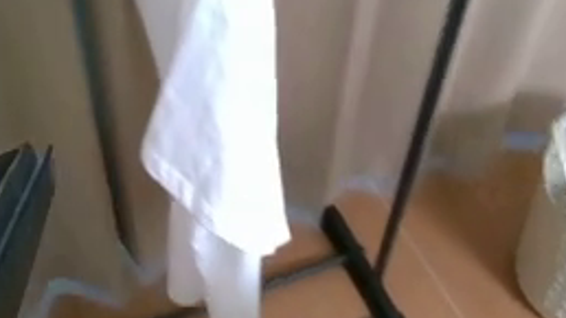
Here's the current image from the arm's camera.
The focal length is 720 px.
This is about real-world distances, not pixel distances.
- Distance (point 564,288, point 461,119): 0.4 m
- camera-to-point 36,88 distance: 0.9 m
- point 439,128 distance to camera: 1.5 m
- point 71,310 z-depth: 1.3 m
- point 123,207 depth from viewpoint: 1.2 m
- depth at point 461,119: 1.5 m
